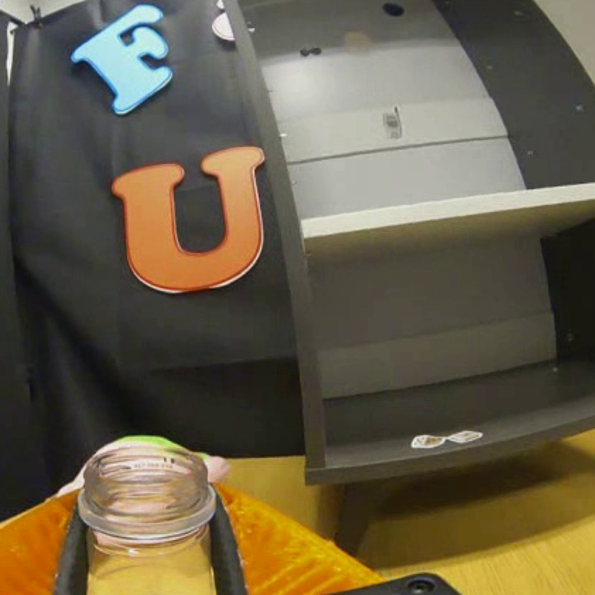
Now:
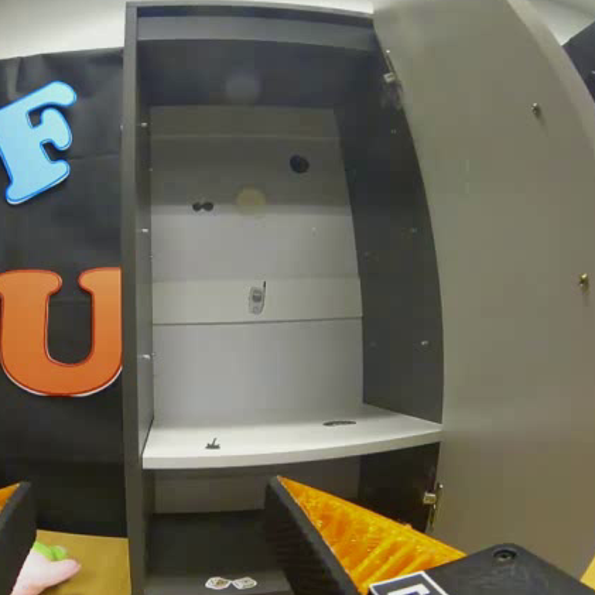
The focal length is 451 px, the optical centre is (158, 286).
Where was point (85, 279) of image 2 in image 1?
[208, 163]
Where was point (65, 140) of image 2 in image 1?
[162, 50]
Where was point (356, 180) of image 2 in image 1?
[451, 13]
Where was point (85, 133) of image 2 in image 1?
[180, 41]
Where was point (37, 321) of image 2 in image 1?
[164, 215]
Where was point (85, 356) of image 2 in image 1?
[221, 241]
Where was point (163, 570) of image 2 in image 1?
[348, 438]
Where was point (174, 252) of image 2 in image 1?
[293, 94]
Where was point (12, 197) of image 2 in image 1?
[119, 108]
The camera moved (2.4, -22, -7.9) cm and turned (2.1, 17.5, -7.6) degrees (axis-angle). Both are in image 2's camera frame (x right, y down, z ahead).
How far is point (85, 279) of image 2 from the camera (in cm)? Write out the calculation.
Same point in image 1: (208, 163)
Lens distortion: too large to triangulate
Estimated depth ≈ 92.6 cm
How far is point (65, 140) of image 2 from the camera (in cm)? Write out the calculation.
Same point in image 1: (162, 50)
Lens distortion: too large to triangulate
Estimated depth ≈ 102.1 cm
